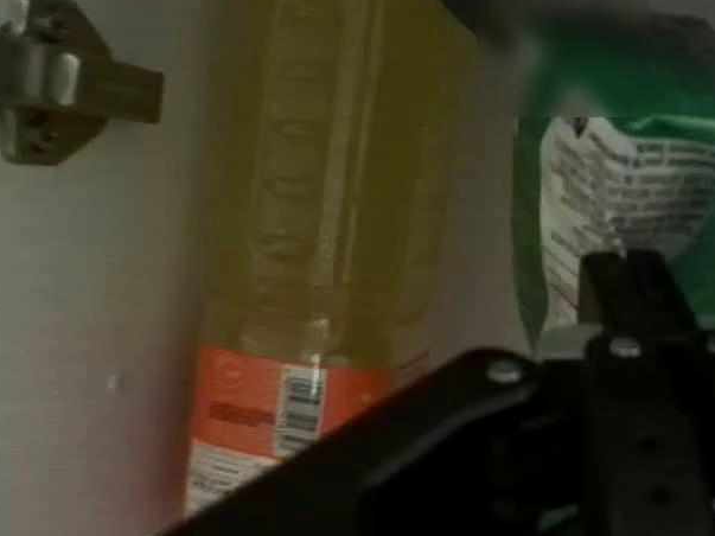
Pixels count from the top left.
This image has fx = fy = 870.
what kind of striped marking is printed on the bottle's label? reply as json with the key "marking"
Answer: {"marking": "barcode"}
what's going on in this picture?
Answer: a dark gripper is reaching over a pale surface where a bottle of yellowish liquid with an orange-red label lies near a green and white packet, with a metal bracket-like piece in the corner.
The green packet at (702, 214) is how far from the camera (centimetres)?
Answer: 16.9 cm
